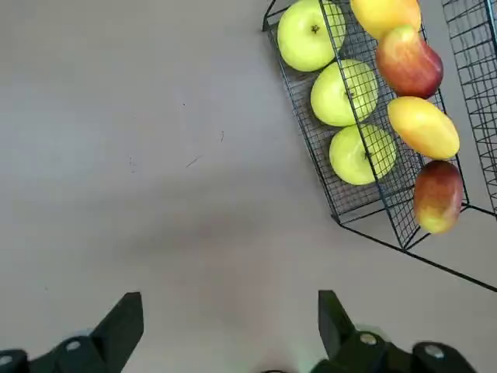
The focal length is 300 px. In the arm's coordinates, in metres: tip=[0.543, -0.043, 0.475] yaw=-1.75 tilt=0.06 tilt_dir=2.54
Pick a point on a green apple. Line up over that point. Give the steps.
Green apple: at (330, 101)
Where the gripper would land: (251, 175)
Offset right in the picture ≈ 0.131 m
Offset up in the picture ≈ 0.135 m
Picture right, in the arm's axes = (cos(yaw), sin(yaw)) = (cos(-1.75), sin(-1.75)) = (-0.178, -0.984)
Picture up, in the arm's axes = (-sin(yaw), cos(yaw)) = (0.984, -0.178)
Move = offset right × picture right + offset up × picture up = 0.131 × (-0.178, -0.984) + 0.135 × (0.984, -0.178) = (0.110, -0.153) m
New position = tip + move = (0.543, -0.043) + (0.110, -0.153) = (0.653, -0.196) m
Length of the move = √(0.110² + (-0.153)²) = 0.188 m
Lined up before the move (within 0.02 m)? 0.188 ≥ 0.02, so no
